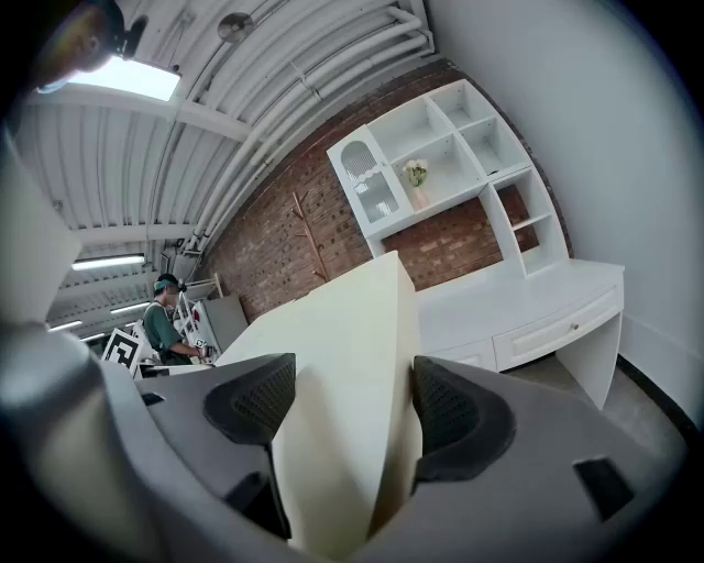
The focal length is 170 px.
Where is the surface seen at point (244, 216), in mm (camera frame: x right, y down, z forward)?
(-1432, -782, 1906)

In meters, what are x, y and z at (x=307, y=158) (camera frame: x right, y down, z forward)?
(-0.441, -1.122, 1.385)

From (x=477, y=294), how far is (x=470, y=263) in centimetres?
27.3

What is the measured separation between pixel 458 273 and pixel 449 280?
3.11 inches

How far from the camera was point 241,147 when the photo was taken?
112.6 cm

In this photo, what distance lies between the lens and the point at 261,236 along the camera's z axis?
1793 mm

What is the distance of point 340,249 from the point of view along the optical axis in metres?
1.373

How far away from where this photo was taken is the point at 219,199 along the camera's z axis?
5.668ft

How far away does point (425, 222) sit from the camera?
106.4 cm

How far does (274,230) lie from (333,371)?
187.9 cm

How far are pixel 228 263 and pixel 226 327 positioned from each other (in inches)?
39.36

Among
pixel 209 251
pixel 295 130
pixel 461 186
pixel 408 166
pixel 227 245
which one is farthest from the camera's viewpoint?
pixel 209 251

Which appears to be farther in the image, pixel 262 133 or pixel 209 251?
pixel 209 251

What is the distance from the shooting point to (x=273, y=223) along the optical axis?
168.1cm

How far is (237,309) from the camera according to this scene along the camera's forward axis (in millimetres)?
2067

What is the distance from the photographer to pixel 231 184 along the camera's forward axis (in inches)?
64.11

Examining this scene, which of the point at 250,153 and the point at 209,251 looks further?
the point at 209,251
